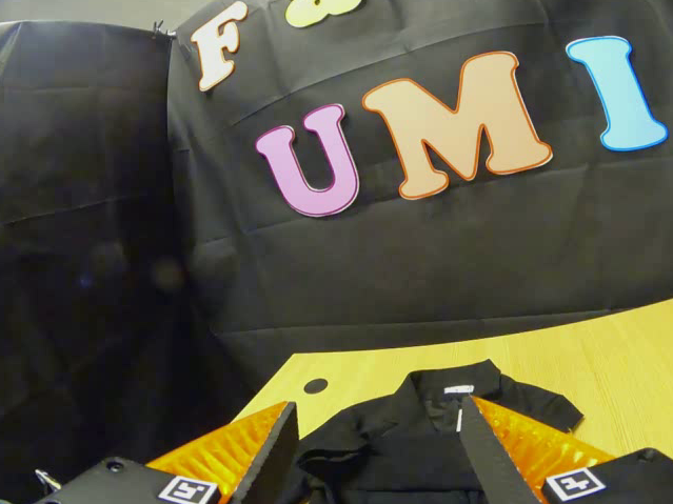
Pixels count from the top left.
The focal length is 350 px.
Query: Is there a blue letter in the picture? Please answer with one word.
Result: Yes
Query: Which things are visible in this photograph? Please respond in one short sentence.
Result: The photograph shows a black garment on a wooden table, colourful letters on a black backdrop, and two orange gripper fingers.
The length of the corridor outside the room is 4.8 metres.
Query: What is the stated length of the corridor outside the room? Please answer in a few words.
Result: 4.8 metres
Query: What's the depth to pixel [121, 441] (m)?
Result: about 0.751 m
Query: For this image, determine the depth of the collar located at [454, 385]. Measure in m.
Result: about 0.491 m
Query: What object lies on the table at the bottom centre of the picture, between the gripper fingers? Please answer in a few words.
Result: A black collared garment
